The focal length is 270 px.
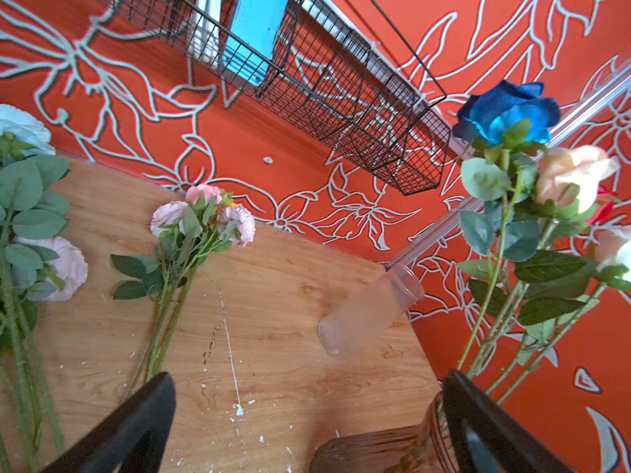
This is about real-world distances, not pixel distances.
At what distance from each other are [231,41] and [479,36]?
459 millimetres

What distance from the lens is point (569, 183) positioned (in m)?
0.221

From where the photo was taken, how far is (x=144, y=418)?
0.263 ft

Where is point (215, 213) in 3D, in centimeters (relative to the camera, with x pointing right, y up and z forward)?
(-17.5, 4.0, 47.5)

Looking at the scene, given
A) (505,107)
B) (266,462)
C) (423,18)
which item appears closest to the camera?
(505,107)

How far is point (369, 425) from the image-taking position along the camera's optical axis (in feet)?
1.610

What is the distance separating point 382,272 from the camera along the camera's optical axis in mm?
886

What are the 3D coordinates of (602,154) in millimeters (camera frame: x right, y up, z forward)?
(226, 61, 221)

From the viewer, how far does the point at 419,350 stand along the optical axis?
0.744 metres

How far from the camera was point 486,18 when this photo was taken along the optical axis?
1.546 feet

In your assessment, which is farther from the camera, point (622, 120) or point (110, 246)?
point (622, 120)

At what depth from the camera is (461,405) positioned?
0.080 metres

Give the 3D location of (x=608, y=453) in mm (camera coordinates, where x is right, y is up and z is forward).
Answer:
(537, -372, 532)

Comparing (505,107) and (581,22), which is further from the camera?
(581,22)

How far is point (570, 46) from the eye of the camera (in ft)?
1.807

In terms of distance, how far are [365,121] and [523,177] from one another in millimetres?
377

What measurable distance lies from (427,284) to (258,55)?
790mm

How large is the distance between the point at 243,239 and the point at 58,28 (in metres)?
0.366

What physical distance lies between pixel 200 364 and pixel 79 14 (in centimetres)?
46.5

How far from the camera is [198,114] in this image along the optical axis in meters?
0.471

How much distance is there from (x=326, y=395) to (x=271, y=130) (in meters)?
0.457

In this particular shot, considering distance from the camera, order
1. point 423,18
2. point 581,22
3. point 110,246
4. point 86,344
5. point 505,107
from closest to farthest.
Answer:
point 505,107 < point 86,344 < point 110,246 < point 423,18 < point 581,22

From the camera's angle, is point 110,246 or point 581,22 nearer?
point 110,246
